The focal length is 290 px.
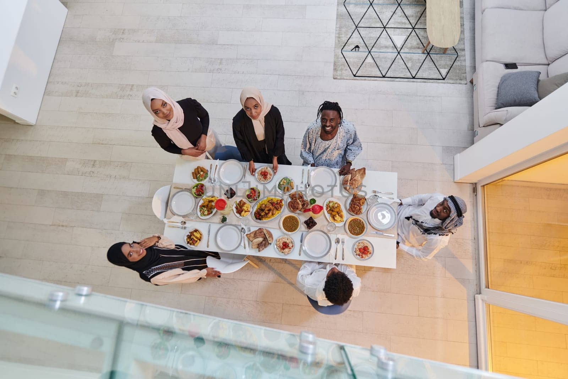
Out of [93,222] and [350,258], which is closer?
[350,258]

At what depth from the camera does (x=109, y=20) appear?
180 inches

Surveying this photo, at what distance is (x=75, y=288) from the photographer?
1.69m

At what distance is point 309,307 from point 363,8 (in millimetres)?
4299

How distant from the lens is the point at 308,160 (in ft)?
10.2

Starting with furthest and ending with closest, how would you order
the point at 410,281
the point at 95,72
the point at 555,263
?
the point at 95,72, the point at 410,281, the point at 555,263

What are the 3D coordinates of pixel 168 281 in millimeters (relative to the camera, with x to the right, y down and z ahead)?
(-1058, 842, 2639)

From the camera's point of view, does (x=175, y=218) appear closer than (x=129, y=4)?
Yes

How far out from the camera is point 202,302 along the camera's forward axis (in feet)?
11.5

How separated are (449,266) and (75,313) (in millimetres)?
3648

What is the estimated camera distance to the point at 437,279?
3.42 m

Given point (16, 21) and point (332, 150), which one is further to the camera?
point (16, 21)

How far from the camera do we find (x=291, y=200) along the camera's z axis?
2.86 metres

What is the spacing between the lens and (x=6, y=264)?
12.3 ft

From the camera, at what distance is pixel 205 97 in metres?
4.16

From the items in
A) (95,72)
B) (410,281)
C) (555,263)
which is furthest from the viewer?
(95,72)

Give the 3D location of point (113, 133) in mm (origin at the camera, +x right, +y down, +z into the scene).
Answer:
(-2453, -807, 4145)

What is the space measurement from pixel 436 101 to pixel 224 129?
2.94 metres

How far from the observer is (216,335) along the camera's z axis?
1619 mm

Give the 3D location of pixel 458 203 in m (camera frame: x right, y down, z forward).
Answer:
(1.47, 0.12, 2.43)

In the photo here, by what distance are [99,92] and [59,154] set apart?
1070 millimetres

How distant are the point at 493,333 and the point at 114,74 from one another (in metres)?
5.98

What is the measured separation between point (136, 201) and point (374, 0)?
4506 millimetres
